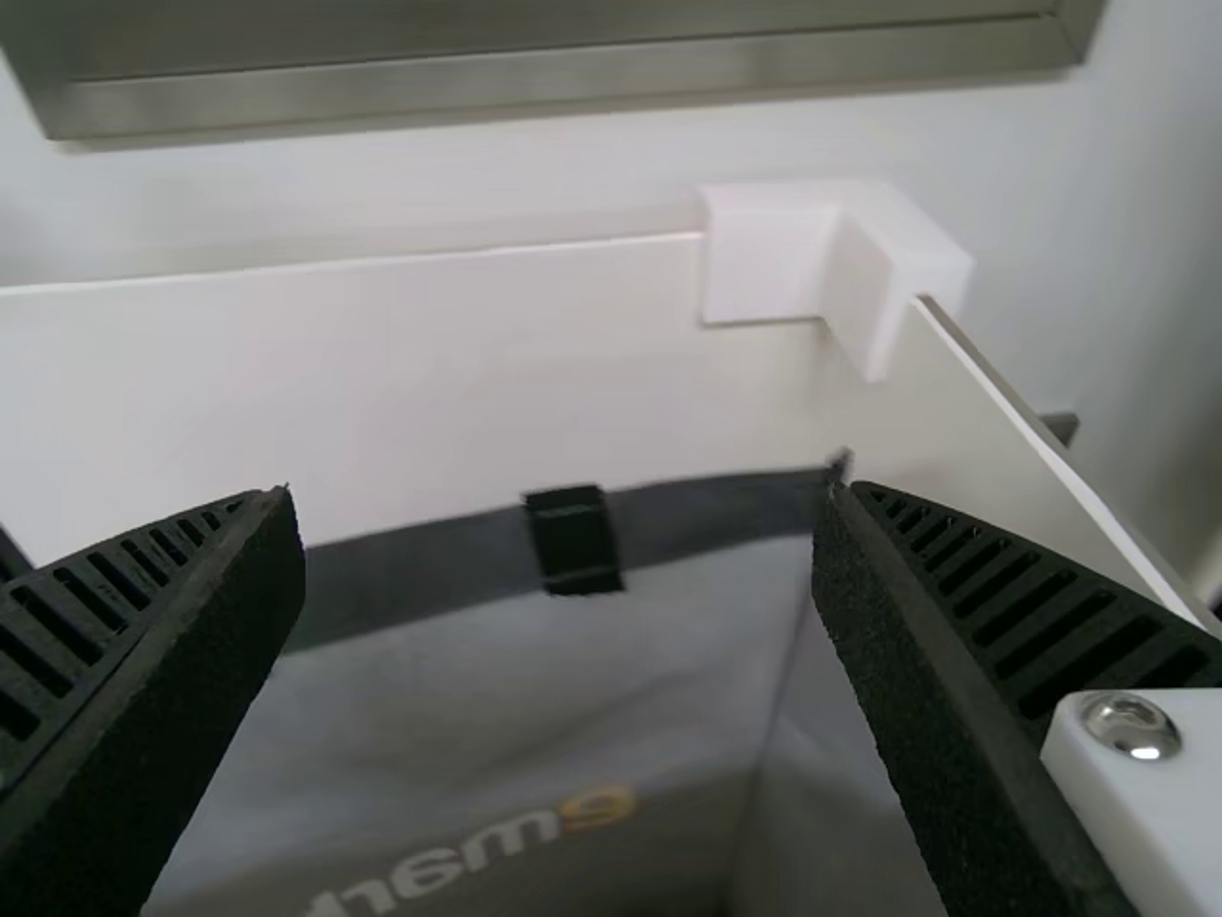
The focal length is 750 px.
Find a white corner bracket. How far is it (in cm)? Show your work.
Location: (842, 253)
Opposite edges: (708, 222), (958, 312)
Size in pixels = √((958 − 708)² + (312 − 222)²) = 266 px
Physical size ≈ 12.1 cm
Depth = focal length × physical size / size in pixels = 750 × 12.1 / 266 = 34.1 cm
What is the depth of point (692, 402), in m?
0.441
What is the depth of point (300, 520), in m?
0.471
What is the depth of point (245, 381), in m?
0.400
